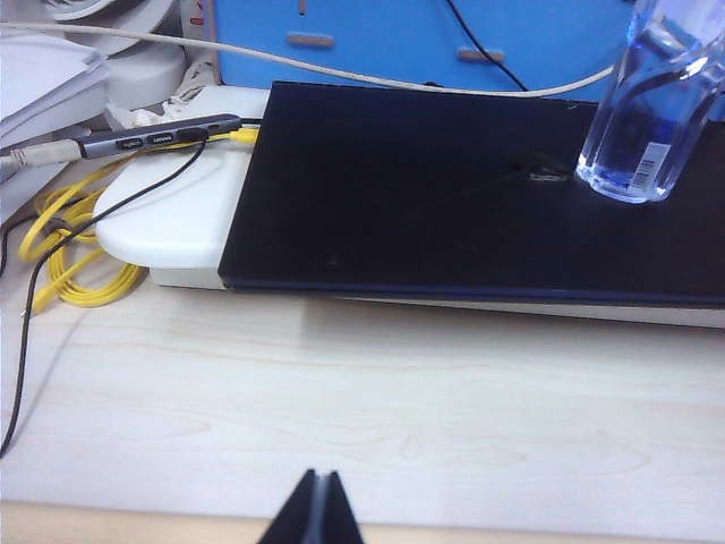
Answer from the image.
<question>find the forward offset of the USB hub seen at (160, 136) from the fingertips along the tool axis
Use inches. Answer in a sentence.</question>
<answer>Ignoring sideways offset, the USB hub seen at (160, 136) is ahead of the fingertips along the gripper's pointing direction by 10.7in.</answer>
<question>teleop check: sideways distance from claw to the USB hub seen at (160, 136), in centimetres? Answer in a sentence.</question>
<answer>Taken left-right from the claw, the USB hub seen at (160, 136) is located 13.2cm to the left.</answer>
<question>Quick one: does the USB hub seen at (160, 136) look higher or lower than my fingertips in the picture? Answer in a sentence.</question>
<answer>The USB hub seen at (160, 136) is higher in the picture.</answer>
